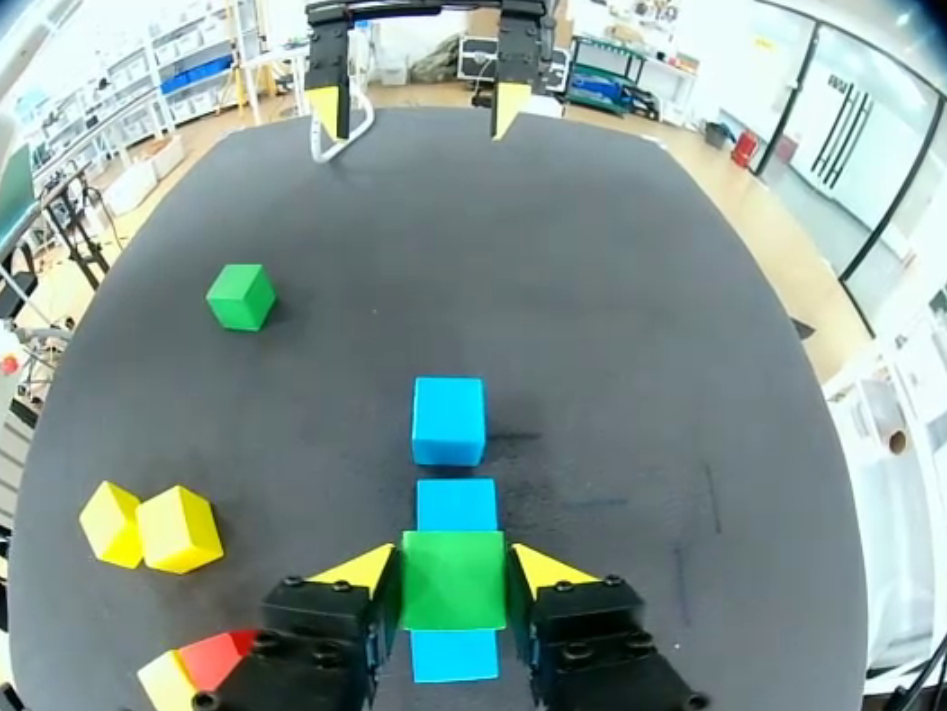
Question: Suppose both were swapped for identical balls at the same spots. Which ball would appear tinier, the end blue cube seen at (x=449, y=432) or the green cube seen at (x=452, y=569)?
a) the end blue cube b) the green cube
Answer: a

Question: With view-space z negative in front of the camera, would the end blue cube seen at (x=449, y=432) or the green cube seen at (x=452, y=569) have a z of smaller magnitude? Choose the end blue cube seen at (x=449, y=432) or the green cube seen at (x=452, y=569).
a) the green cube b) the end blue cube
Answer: a

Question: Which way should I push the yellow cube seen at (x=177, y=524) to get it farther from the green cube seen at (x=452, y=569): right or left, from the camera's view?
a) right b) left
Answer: b

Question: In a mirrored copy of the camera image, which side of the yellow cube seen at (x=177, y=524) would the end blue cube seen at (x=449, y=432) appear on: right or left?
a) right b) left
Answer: b

